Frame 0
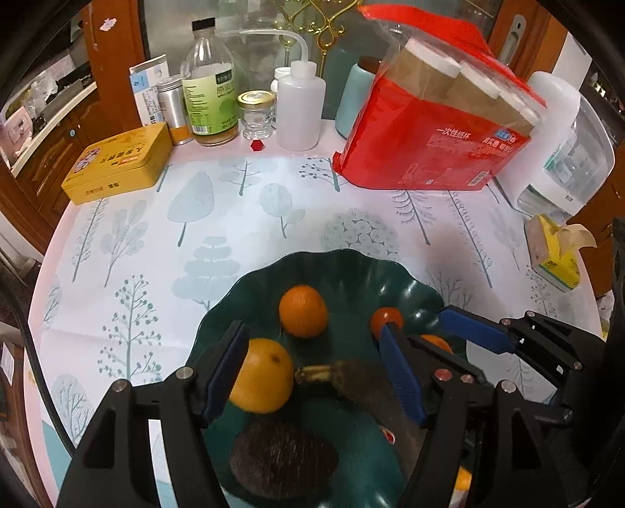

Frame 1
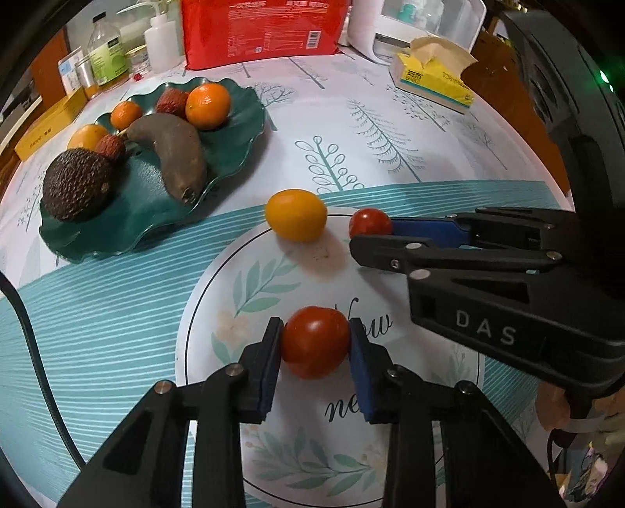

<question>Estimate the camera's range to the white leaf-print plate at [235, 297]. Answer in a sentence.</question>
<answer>The camera is 13.1 centimetres from the white leaf-print plate at [235, 297].</answer>
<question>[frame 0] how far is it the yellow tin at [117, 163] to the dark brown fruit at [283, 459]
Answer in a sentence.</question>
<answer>My estimate is 35.5 centimetres.</answer>
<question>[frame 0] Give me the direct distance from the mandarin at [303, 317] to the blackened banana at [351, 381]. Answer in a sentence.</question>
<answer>That's roughly 5.8 centimetres.</answer>
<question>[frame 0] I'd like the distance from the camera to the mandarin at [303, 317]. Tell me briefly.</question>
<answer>Estimated at 16.8 centimetres.</answer>
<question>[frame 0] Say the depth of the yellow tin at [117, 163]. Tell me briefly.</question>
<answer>About 21.5 centimetres.</answer>
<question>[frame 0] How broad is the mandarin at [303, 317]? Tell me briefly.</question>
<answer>Around 3.5 centimetres across.</answer>
